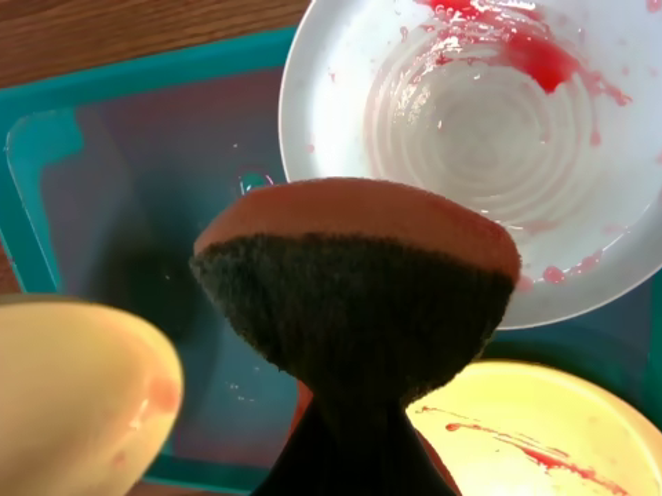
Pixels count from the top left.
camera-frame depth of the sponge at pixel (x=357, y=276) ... 7 cm
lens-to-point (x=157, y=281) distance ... 31 cm
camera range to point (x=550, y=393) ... 24 cm
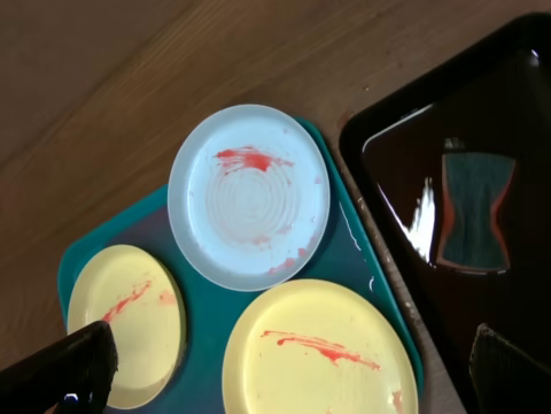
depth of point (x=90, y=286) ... 49 cm
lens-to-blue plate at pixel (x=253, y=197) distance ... 39 cm
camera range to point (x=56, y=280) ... 54 cm
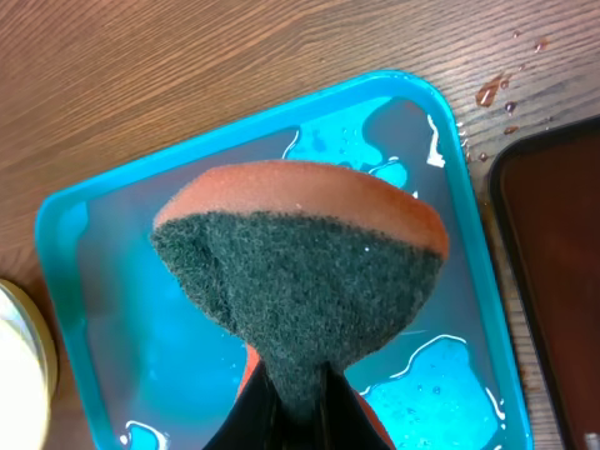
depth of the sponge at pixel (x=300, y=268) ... 7 cm
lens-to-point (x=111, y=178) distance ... 37 cm
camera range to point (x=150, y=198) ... 37 cm
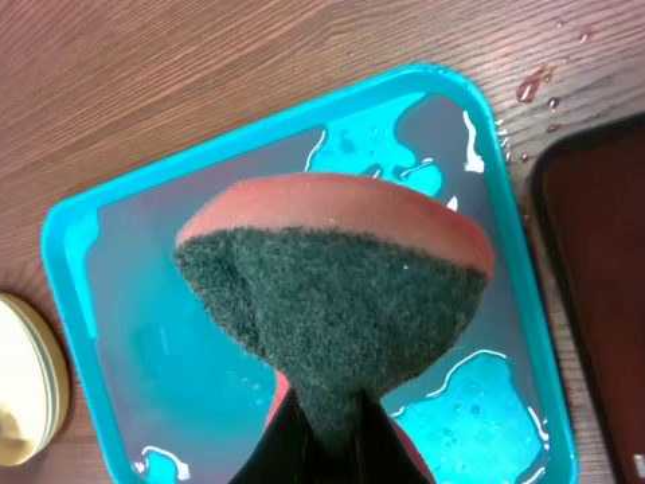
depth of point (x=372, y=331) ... 8 cm
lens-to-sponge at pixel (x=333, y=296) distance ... 7 cm
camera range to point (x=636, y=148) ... 24 cm
